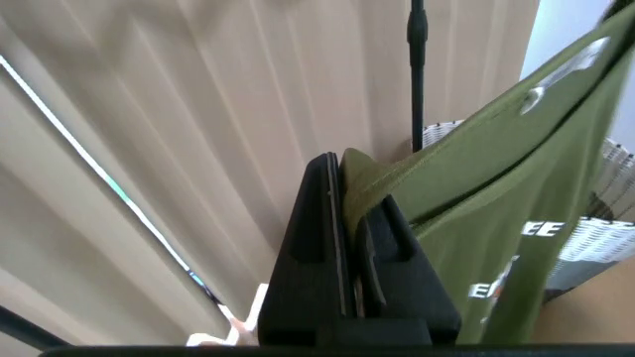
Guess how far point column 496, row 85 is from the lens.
Maybe 1.241 m.
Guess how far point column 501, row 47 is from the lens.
Maybe 1.130 m.
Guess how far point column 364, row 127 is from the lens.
Maybe 0.923 m.
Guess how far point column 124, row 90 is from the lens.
Maybe 0.611 m.
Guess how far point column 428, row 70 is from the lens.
Maybe 0.976 m.
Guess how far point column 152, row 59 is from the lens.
Maybe 0.545 m.
